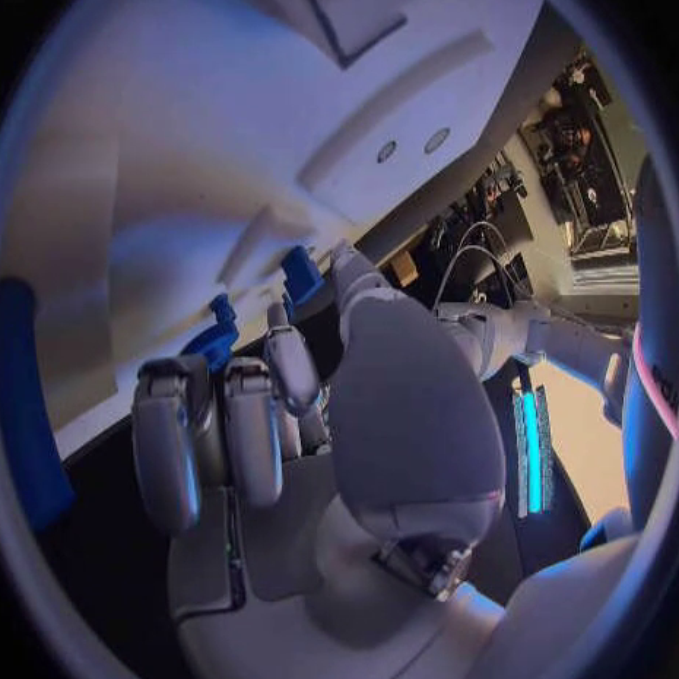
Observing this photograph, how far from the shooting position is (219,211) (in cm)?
6.1

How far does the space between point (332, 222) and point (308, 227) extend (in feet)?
0.08

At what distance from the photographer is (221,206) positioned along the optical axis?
0.06 meters

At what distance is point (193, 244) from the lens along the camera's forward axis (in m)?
0.06

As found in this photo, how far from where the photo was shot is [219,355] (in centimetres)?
15.9

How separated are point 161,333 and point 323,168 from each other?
0.396 ft

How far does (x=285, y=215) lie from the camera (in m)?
0.09

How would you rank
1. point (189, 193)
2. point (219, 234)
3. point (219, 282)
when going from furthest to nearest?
point (219, 282) → point (219, 234) → point (189, 193)

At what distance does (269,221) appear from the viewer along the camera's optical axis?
0.286 feet

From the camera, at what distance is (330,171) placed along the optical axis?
7.8 centimetres

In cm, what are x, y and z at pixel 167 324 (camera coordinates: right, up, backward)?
(-10.3, 0.7, -9.1)

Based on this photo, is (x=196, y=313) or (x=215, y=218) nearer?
(x=215, y=218)

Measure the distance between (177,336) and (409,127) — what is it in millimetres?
179

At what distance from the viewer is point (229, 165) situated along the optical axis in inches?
1.91

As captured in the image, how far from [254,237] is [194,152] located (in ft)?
0.17

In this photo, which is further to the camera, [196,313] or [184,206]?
[196,313]

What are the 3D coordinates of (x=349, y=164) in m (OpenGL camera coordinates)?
(0.005, 0.068, -0.081)

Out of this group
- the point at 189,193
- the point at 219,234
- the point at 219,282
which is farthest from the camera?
the point at 219,282

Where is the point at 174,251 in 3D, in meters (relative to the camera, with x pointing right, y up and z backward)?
(-0.065, 0.028, -0.058)

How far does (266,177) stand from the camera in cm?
6.4

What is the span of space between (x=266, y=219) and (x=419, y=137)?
0.10 m

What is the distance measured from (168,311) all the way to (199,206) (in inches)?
2.37
